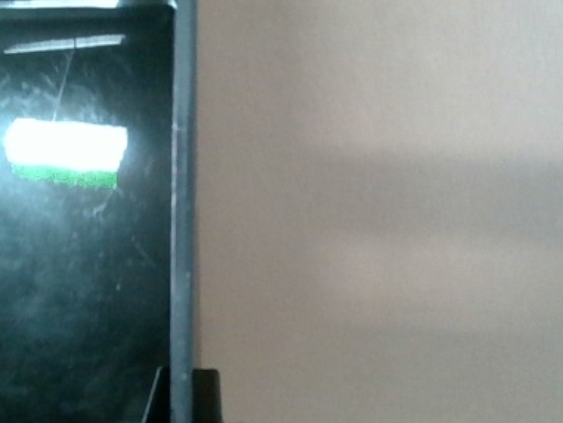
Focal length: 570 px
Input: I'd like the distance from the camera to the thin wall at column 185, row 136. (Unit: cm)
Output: It's 10.7 centimetres away.
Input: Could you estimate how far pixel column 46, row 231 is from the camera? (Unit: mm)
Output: It's about 208 millimetres away.
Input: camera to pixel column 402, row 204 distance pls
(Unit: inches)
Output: It's 8.6 inches away.
